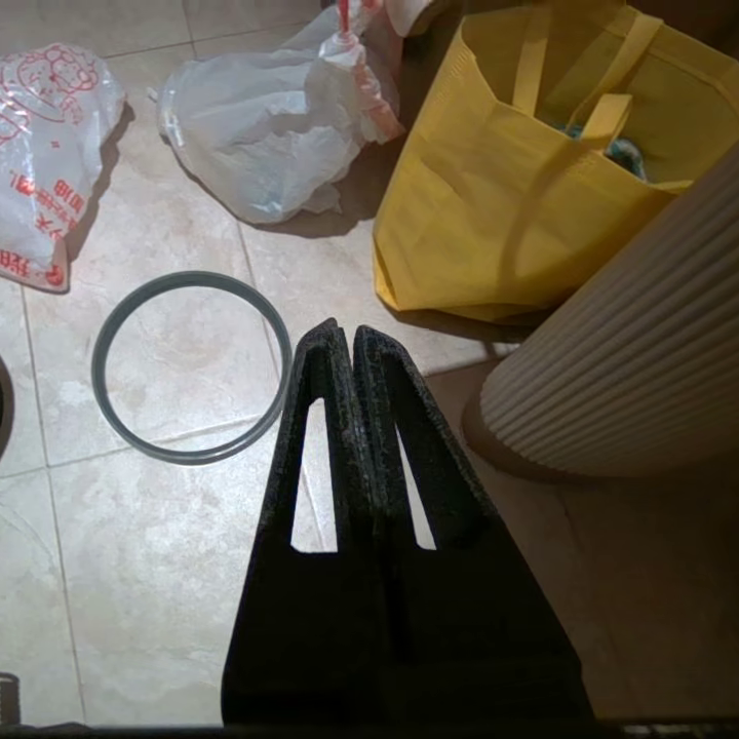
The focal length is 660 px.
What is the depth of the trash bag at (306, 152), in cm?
82.4
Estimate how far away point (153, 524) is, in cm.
79.4
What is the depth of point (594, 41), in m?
0.665
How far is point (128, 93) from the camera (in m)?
0.989
